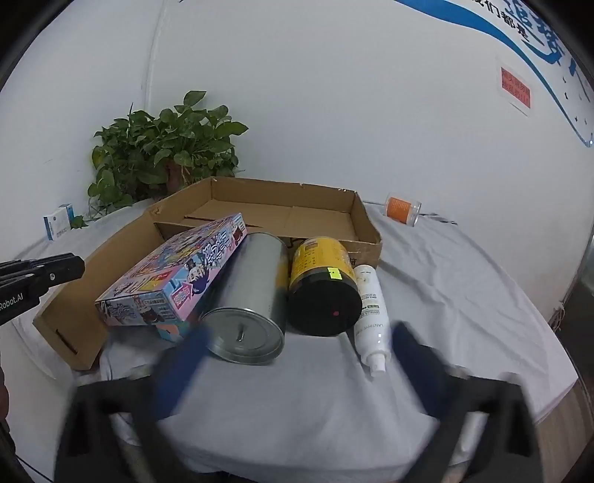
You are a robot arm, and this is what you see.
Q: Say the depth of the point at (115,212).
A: approx. 46cm
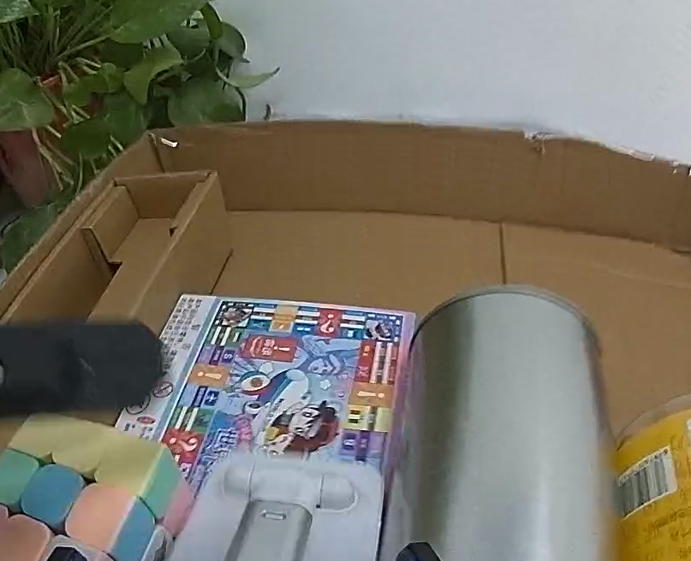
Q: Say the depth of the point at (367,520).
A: approx. 15cm
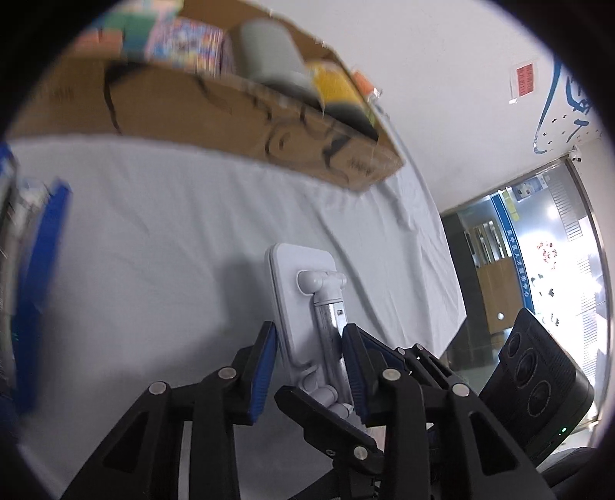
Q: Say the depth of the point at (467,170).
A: approx. 121cm
